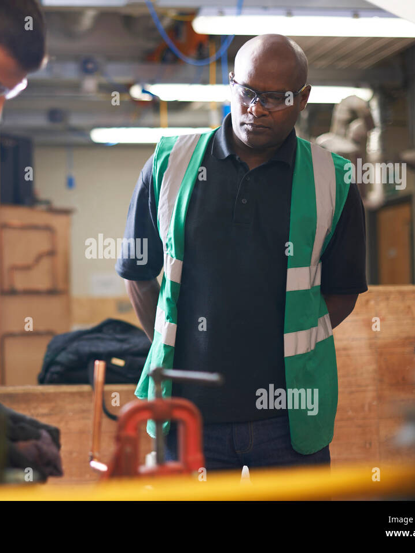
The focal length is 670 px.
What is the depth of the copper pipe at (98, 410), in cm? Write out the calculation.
Edge pixels: (96, 360), (99, 472)
True span ≈ 30.0 cm
Apparent span = sqrt((99 - 96)^2 + (472 - 360)^2) = 112 px
Depth = focal length * true span / apparent span = 670 * 30.0 / 112 = 179.5 cm
